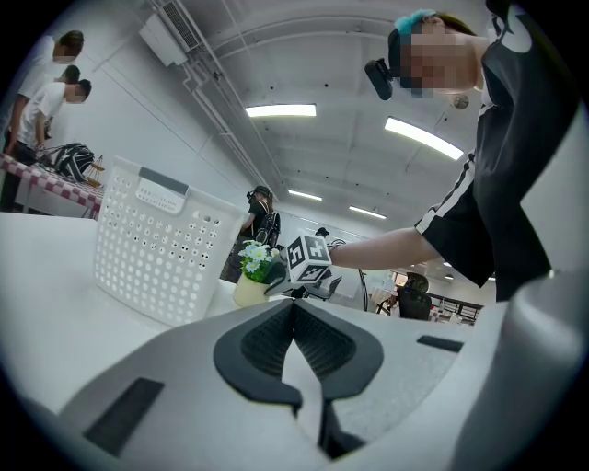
camera proximity the surface at (199,229) vs the surface at (238,151): the surface at (199,229)
the surface at (205,121) range from camera: 2.2 meters
depth at the surface at (250,184): 4.5 meters
the surface at (314,185)/the surface at (290,107) farther from lens: the surface at (314,185)
the surface at (392,119) range from camera: 1.2 meters
